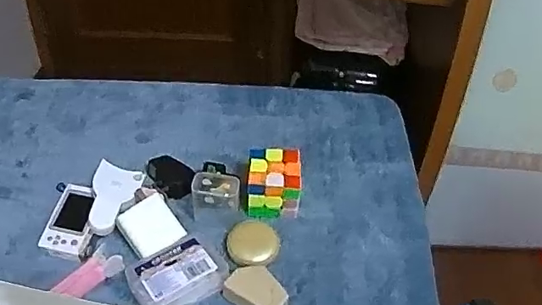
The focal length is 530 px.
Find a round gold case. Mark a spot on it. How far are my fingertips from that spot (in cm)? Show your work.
Where the fingertips would meet: at (239, 299), depth ≈ 12.9 cm
Round gold case: at (251, 240), depth ≈ 52.4 cm
Forward = object depth − fingertip depth = 52.4 − 12.9 = 39.5 cm
Right of the fingertips ≈ 1.6 cm
Down from the fingertips ≈ 5.0 cm
Total distance = √(forward² + right² + down²) = √(39.5² + 1.6² + 5.0²) = 39.8 cm
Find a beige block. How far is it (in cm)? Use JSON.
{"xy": [256, 293], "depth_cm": 47.1}
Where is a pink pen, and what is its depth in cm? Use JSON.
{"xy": [86, 275], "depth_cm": 48.9}
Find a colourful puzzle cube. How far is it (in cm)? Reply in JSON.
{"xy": [274, 181], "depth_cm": 53.3}
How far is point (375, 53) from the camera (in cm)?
120.0
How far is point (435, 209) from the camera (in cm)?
121.4
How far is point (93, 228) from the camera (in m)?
0.526
